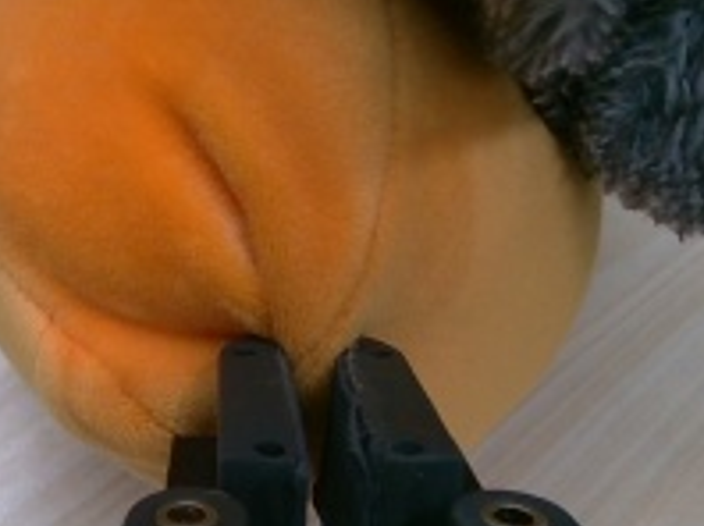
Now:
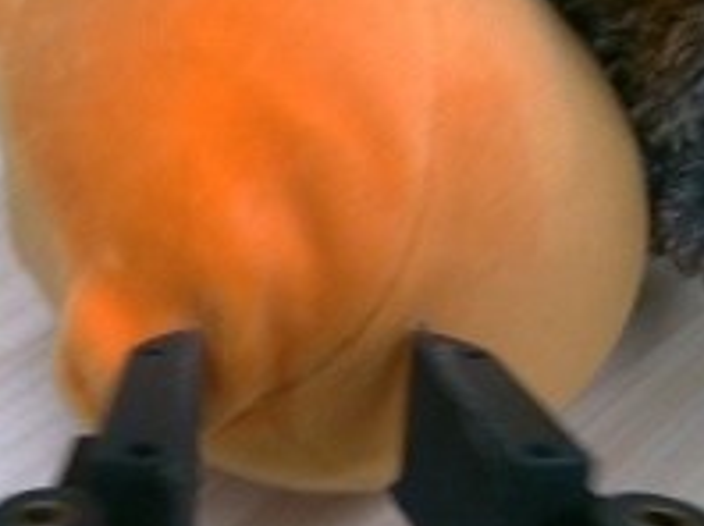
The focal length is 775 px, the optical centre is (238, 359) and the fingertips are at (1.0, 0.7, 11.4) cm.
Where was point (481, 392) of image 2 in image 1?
[374, 390]
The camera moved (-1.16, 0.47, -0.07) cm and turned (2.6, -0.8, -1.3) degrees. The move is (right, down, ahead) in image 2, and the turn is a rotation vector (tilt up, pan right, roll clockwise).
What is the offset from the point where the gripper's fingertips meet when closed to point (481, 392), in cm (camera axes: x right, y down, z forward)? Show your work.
In image 1: (374, 390)
Lens distortion: small
Without the rotation = (374, 390) rotated by (-2.6, 0.8, 1.3) degrees = (384, 429)
Shift in x = 384 - 481 = -97 px
Pixels from centre = 384 - 238 = 146 px
Depth = (focal length * move right - pixels from centre * move ahead) / shift = (775 * (-1.16) - 146 * (-0.07)) / (-97) = (-899 - (-10.22)) / (-97) = -888.78 / (-97) = 9.2 cm
Right of the camera = (x - centre x) * depth / focal length = (481 - 238) * 9.2 / 775 = 2.9 cm
Down from the camera = (y - centre y) * depth / focal length = (392 - 359) * 9.2 / 775 = 0.4 cm
Offset = (right, down, depth) - fingertips = (2.9, 0.4, 9.2) - (1.0, 0.7, 11.4) = (1.9, -0.3, -2.2) cm
Between the fingers? yes
